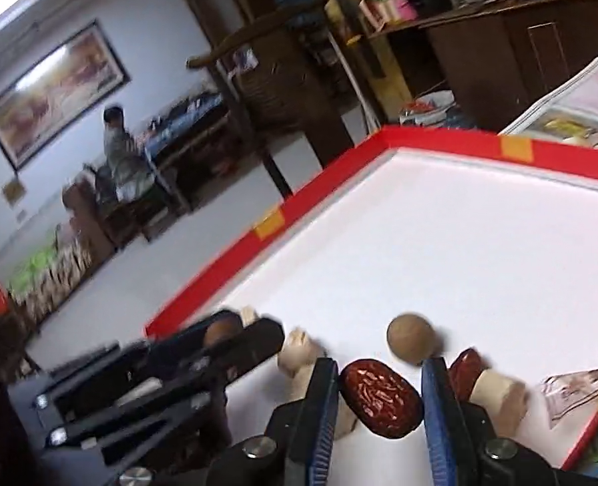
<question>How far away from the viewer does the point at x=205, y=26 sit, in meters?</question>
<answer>4.448</answer>
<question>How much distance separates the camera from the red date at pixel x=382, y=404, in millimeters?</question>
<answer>104</answer>
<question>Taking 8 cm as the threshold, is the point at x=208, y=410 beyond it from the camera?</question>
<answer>yes</answer>
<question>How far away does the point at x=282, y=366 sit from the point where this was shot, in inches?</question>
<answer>8.1</answer>
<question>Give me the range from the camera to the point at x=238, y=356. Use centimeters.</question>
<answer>16.0</answer>
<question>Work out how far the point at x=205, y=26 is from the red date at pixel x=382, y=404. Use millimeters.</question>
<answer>5250</answer>
